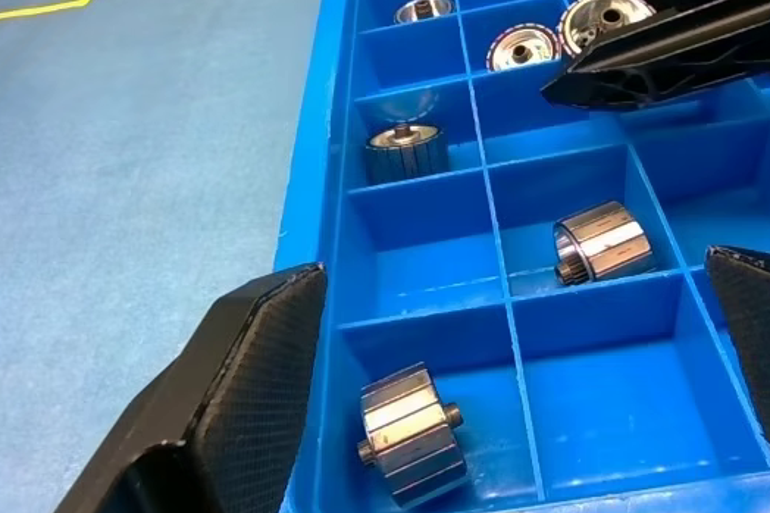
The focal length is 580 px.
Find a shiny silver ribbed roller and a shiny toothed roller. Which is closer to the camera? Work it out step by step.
Shiny silver ribbed roller: pixel (601, 243), depth ≈ 17.6 cm
Shiny toothed roller: pixel (412, 447), depth ≈ 14.3 cm
Comparison: 14.3 < 17.6
Closer to the camera: shiny toothed roller
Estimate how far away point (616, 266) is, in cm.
17.6
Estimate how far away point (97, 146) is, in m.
0.310
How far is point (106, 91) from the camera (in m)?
0.347
